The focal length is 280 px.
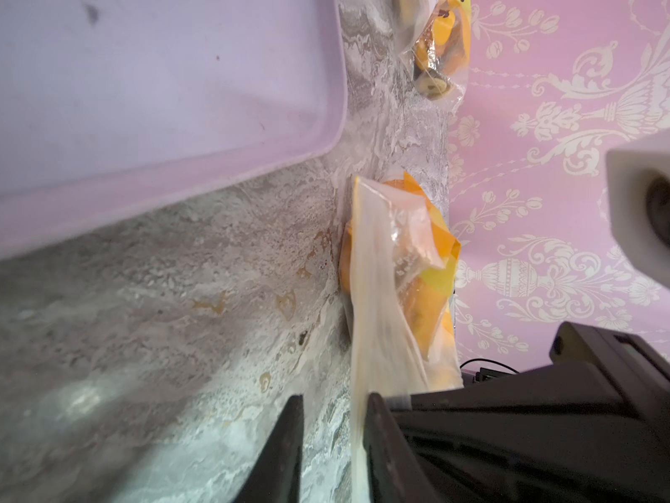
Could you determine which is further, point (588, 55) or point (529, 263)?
point (529, 263)

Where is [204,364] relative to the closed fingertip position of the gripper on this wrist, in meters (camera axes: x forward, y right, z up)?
(0.008, -0.048, 0.010)

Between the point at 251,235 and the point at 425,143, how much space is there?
0.999ft

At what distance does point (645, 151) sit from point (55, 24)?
0.449 feet

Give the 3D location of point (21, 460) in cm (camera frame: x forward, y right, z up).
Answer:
(6.5, -7.2, -4.5)

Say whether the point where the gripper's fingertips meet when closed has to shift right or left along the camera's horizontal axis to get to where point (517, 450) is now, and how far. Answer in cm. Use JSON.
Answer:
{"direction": "right", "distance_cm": 5.1}

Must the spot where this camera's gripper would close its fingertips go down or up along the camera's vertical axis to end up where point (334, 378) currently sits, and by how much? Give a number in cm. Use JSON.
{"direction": "down", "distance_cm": 3.0}

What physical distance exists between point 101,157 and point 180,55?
39 mm

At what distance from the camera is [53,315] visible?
6.8cm

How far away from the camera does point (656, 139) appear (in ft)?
0.213

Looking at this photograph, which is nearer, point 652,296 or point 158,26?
point 158,26

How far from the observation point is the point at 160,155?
0.273 ft

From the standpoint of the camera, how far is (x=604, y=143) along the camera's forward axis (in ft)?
1.456

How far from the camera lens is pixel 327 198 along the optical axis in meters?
0.168

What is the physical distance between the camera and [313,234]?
15.8cm

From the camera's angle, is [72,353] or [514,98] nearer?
[72,353]

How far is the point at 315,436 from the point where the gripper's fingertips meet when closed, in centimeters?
9.4

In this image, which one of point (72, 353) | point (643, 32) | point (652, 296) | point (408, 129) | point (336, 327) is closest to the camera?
point (72, 353)

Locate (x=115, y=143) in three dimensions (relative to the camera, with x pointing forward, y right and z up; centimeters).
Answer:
(7.4, -5.8, 2.7)

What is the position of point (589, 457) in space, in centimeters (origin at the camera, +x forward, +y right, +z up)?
(7.5, 6.7, -5.1)

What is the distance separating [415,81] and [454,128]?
29.0 centimetres

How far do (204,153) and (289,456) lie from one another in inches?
3.48

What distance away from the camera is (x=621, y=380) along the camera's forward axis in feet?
0.299

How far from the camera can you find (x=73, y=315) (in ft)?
0.234

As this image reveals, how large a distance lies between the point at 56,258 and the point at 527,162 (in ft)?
2.015

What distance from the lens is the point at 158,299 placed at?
0.088 meters

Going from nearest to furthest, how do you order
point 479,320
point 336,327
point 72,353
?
point 72,353 → point 336,327 → point 479,320
